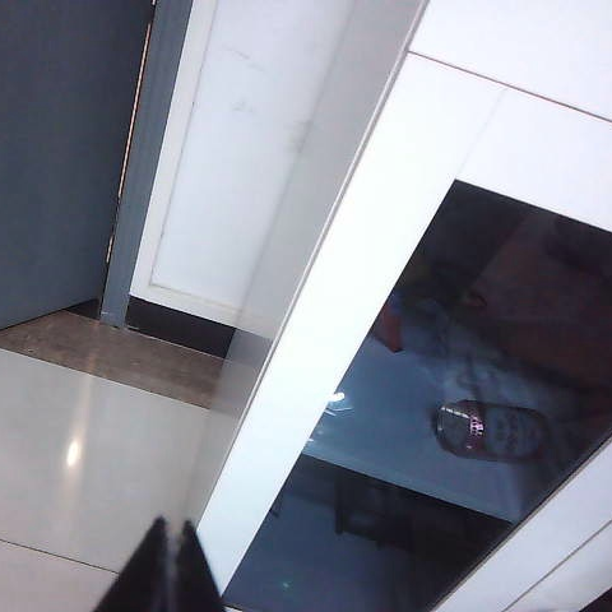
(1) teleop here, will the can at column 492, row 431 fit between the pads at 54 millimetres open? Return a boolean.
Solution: False
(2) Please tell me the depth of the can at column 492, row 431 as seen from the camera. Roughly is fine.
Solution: About 66 centimetres
